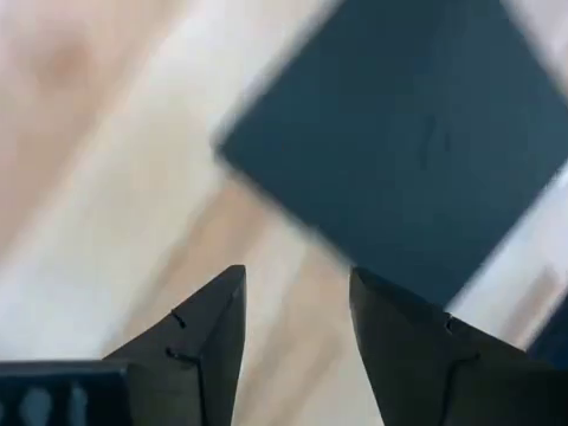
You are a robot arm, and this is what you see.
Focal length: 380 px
Need the closer of the case at pixel (405,142) and pixel (488,259) to the camera. Answer: case at pixel (405,142)
Which one is farther, camera-wise: pixel (257,201) or pixel (47,180)? Answer: pixel (257,201)
distance camera pixel (421,352)
[mm] Just the number. Answer: 69
what depth is pixel (295,23) at
[mm] Just the number. Answer: 152
For my depth test, please say which of pixel (251,77) and pixel (354,381) is the farther object. Answer: pixel (354,381)
Tell me the distance between pixel (488,259) and the case at pixel (405,142). [mm] Just the number. Answer: 95
